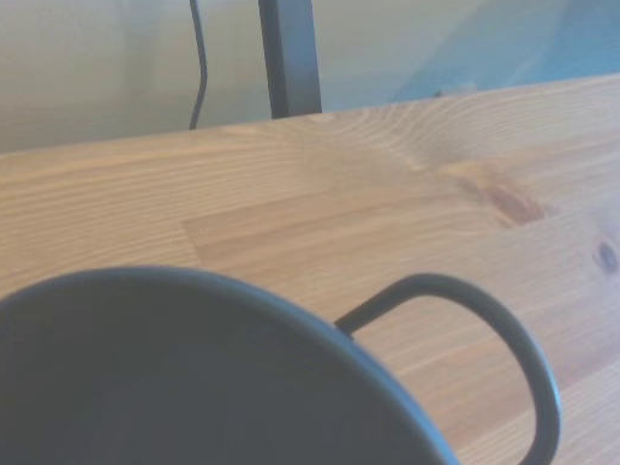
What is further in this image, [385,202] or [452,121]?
[452,121]

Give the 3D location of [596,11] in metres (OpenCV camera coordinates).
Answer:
(0.458, -0.354, 1.194)

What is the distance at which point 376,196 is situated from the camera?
1.184 ft

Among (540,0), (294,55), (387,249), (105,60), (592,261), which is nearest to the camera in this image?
(387,249)

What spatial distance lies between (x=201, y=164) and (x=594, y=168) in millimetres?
253

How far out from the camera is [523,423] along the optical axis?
0.317m

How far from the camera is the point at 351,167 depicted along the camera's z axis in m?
0.365

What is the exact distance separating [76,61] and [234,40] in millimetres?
172

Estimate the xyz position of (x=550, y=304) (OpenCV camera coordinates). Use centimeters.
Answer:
(12.0, 3.6, 36.7)

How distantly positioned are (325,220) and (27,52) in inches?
19.64

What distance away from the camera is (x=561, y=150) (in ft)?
1.471

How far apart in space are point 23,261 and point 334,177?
149 mm

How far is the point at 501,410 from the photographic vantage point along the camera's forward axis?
1.038ft

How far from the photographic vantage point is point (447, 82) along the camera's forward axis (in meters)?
1.142

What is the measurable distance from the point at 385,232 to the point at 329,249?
3.4 centimetres

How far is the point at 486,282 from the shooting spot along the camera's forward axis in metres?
0.357

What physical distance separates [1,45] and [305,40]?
0.366 m

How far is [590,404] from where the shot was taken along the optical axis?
33.9 cm

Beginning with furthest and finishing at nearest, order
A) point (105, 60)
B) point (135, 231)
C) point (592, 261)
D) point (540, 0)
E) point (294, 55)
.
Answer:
point (540, 0) > point (105, 60) > point (294, 55) > point (592, 261) > point (135, 231)

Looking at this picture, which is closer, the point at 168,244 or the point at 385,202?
the point at 168,244

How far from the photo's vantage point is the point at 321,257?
325mm

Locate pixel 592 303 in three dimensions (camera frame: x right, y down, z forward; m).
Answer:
(0.146, 0.037, 0.380)
